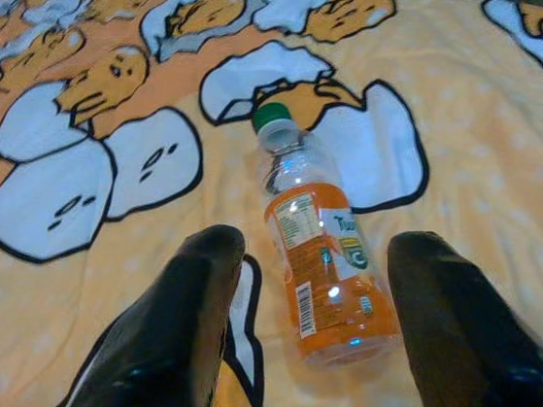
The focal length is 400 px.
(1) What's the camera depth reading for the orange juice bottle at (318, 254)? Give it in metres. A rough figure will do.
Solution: 0.22 m
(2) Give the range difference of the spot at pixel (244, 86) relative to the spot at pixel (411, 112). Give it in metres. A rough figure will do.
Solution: 0.07 m
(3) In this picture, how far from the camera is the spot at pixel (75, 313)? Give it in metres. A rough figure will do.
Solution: 0.25 m
